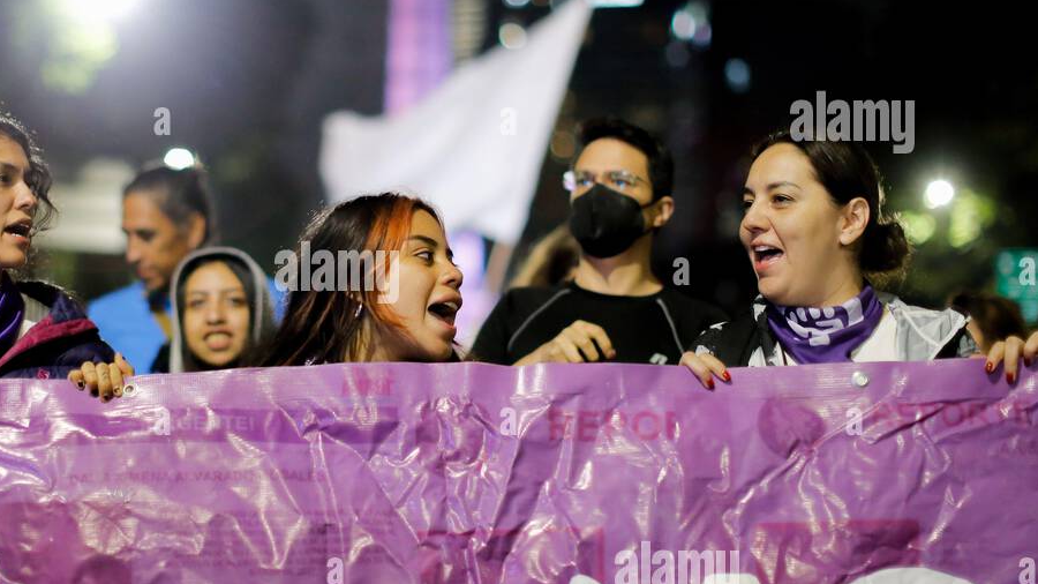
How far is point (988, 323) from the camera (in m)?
5.809
